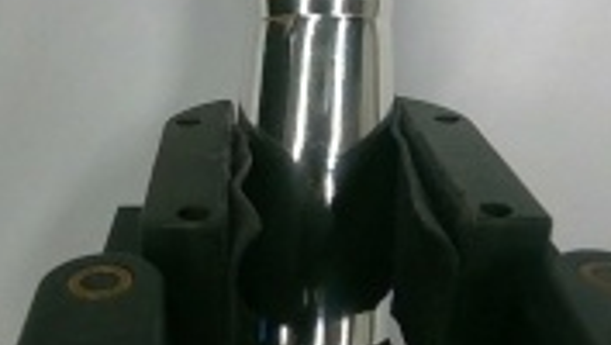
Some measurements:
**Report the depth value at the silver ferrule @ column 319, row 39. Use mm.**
Approximately 88 mm

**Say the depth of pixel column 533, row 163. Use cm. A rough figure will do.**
Approximately 12 cm

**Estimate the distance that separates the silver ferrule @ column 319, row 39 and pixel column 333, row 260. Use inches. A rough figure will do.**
Approximately 1 in

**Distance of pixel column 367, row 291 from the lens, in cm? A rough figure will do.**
Approximately 9 cm

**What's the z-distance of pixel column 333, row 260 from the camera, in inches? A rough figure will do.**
Approximately 4 in

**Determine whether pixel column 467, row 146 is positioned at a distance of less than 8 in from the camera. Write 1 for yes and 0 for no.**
1

